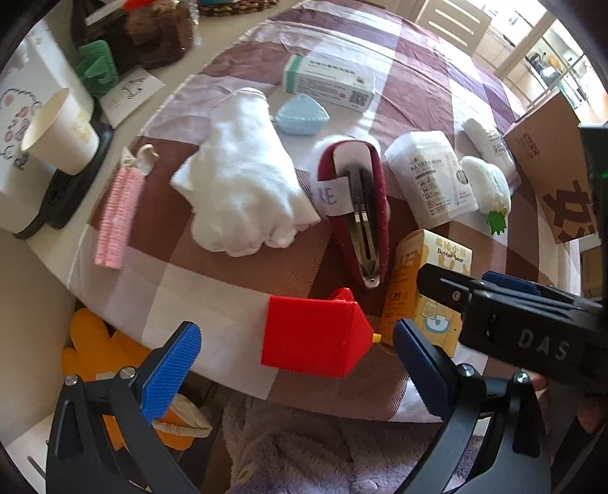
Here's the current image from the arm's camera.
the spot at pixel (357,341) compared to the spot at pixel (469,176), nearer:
the spot at pixel (357,341)
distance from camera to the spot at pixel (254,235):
136 mm
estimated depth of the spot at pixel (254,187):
131 mm
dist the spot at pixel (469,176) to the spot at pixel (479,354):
184 mm
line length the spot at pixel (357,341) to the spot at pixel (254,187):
103 mm
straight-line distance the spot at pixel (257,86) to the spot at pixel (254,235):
177 mm
